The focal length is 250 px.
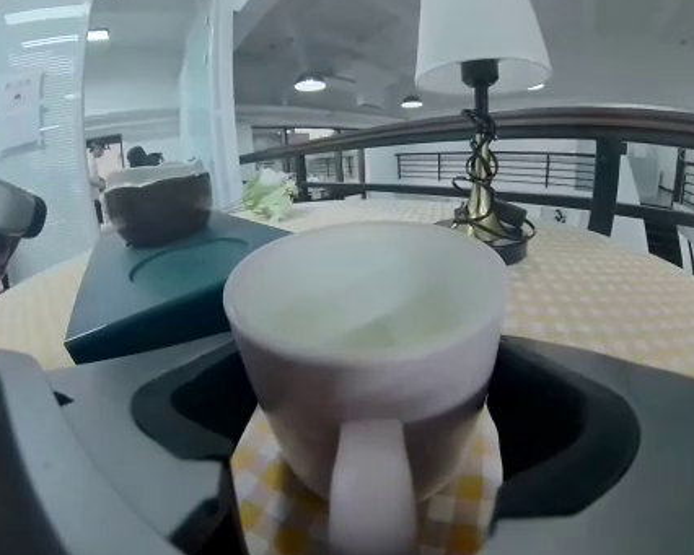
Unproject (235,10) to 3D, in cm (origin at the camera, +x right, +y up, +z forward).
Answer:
(-91.9, 189.1, 107.8)

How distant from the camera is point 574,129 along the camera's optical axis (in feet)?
1.17

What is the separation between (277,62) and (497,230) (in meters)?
5.19

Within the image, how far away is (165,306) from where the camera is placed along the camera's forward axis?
0.10 metres

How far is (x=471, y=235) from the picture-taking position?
262 millimetres

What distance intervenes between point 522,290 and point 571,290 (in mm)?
50

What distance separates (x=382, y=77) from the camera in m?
3.73

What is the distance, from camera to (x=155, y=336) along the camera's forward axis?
102 millimetres

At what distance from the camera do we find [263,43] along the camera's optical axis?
285.8cm

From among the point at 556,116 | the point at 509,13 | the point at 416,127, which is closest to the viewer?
the point at 509,13

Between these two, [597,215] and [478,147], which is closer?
[478,147]

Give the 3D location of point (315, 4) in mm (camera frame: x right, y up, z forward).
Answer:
(-549, 3552, 2007)

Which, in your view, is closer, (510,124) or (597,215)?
(597,215)

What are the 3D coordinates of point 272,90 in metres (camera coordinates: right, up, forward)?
(-1.481, 3.372, 3.637)

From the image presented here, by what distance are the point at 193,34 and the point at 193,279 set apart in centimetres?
271.9

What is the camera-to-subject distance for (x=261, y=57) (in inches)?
125.79

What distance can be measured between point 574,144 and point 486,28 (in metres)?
5.41

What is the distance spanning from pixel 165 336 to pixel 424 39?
336 mm

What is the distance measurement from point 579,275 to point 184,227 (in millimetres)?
382

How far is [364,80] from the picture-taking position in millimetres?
3697

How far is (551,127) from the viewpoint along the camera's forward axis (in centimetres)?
39.3

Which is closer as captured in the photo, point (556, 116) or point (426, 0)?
point (426, 0)

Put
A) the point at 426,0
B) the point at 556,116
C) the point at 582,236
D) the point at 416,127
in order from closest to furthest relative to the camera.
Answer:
1. the point at 426,0
2. the point at 582,236
3. the point at 556,116
4. the point at 416,127
